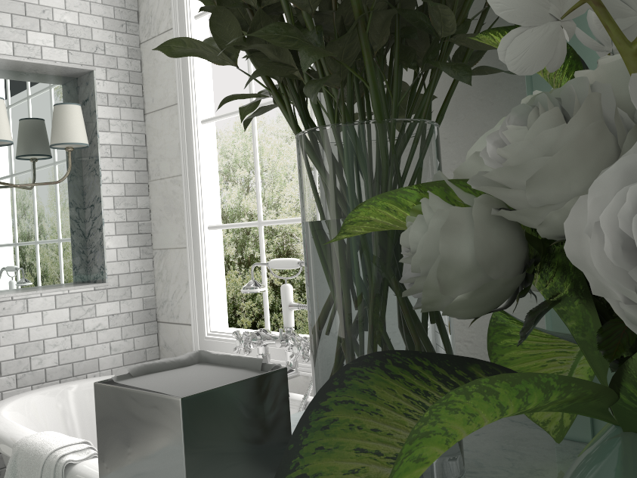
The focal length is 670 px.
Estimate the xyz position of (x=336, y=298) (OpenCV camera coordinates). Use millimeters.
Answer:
(15, 49, 558)

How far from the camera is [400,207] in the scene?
16.4 inches

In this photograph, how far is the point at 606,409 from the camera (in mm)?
367

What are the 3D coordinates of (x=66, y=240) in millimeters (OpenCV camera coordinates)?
(-1301, 5, 3444)

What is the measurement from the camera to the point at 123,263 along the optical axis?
3.46 meters

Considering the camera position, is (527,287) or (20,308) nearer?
(527,287)

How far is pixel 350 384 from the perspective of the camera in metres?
0.37

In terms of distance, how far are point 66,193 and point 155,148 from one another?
509mm

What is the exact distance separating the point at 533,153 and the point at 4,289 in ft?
10.9

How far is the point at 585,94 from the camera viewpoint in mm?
347

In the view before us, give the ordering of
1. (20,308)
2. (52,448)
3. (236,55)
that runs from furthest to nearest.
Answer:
(20,308) → (52,448) → (236,55)

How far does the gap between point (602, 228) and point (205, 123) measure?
3.10m

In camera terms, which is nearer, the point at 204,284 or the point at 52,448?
the point at 52,448

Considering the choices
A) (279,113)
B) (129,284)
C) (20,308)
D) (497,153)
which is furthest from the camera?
(279,113)

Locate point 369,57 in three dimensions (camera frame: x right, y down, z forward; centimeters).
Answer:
(4, -14, 51)

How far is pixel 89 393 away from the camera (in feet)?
9.81

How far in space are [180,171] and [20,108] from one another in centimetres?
85

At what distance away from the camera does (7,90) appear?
325 centimetres

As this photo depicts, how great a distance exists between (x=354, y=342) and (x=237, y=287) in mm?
10937

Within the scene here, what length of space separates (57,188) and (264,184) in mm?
7354

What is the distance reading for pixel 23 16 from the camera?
3132mm

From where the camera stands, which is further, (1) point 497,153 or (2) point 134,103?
(2) point 134,103

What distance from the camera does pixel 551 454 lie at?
24.6 inches
